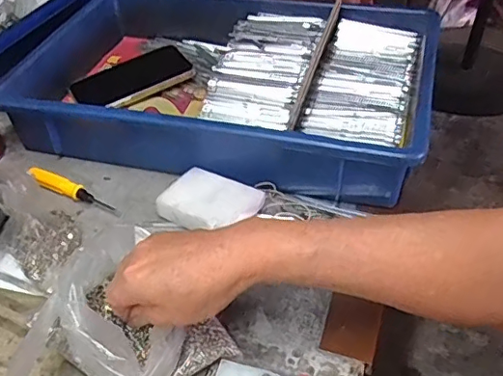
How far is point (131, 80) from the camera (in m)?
0.65
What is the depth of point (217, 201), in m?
0.49
